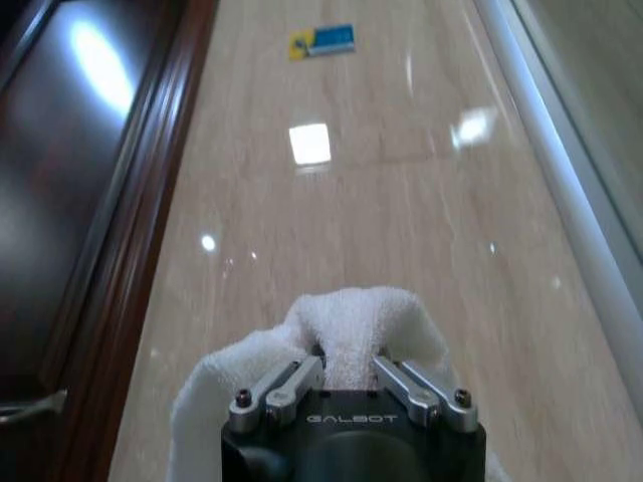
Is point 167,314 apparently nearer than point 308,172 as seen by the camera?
Yes

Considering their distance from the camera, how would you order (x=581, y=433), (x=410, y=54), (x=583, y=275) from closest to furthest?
(x=581, y=433)
(x=583, y=275)
(x=410, y=54)

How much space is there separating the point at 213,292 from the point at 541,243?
1.220 feet

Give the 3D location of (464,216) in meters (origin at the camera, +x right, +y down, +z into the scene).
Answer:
(0.166, -0.025, 0.390)

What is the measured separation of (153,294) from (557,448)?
0.425m

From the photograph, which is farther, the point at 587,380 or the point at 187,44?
the point at 187,44

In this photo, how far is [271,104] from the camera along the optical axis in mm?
522

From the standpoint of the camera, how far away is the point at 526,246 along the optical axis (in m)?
0.362

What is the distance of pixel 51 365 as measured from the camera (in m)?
0.466

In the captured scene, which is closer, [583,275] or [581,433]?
[581,433]

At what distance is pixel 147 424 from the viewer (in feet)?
1.050

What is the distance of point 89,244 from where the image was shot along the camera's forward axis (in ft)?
1.840

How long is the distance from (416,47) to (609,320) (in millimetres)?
405

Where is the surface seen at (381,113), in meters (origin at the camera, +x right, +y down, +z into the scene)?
(0.083, -0.146, 0.487)

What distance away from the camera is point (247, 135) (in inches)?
19.57

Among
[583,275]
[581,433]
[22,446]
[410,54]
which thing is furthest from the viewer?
[410,54]

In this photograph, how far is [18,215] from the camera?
24.07 inches

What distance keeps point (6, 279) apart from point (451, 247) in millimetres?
706

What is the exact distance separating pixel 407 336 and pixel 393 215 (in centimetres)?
21.8

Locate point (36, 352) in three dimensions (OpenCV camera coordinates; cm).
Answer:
(-42.8, 12.1, 48.1)

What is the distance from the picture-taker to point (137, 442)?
31.3 cm

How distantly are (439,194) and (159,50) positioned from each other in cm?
74.4

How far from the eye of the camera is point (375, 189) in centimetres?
42.3
